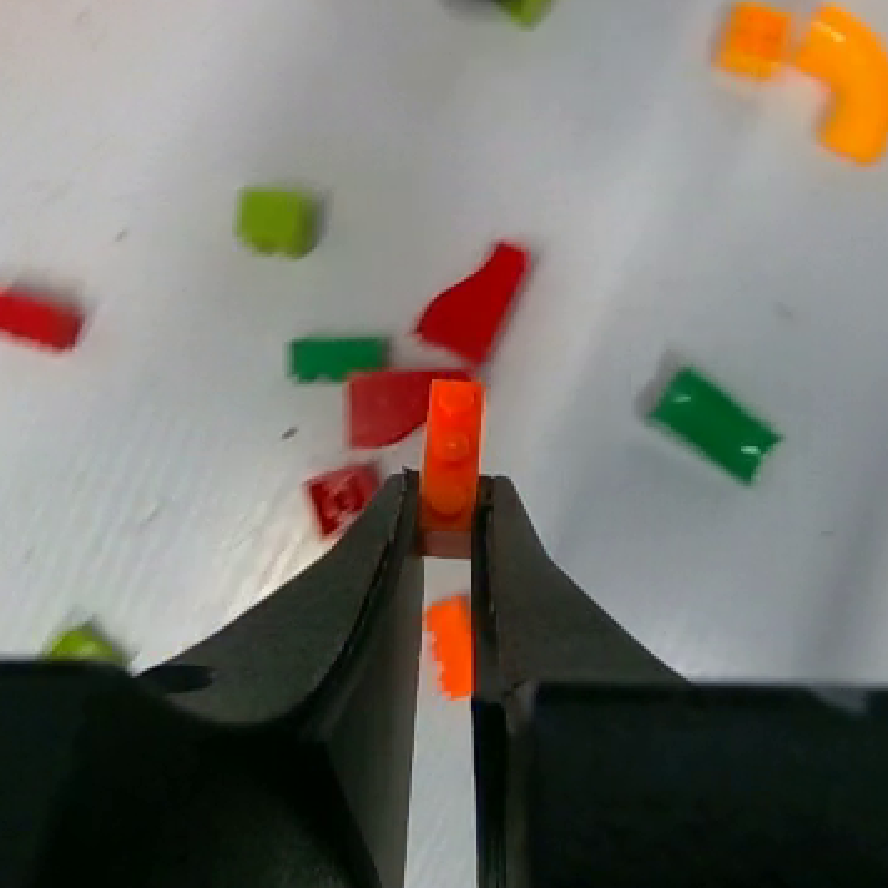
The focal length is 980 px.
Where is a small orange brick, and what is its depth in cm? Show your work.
Pixel: (754, 33)
Opposite edges: (741, 76), (765, 5)
Span in pixels = √((765 − 741)² + (76 − 5)²) = 75 px
True span ≈ 1.9 cm
Distance from the camera = focal length × true span ÷ span in pixels = 980 × 1.9 ÷ 75 = 24.8 cm
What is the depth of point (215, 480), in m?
0.257
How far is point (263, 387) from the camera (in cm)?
26.0
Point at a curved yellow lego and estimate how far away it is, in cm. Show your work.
Pixel: (844, 53)
Opposite edges: (824, 9), (876, 157)
Span in pixels = √((876 − 824)² + (157 − 9)²) = 157 px
True span ≈ 4.3 cm
Distance from the camera = focal length × true span ÷ span in pixels = 980 × 4.3 ÷ 157 = 26.8 cm
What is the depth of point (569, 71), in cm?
26.9
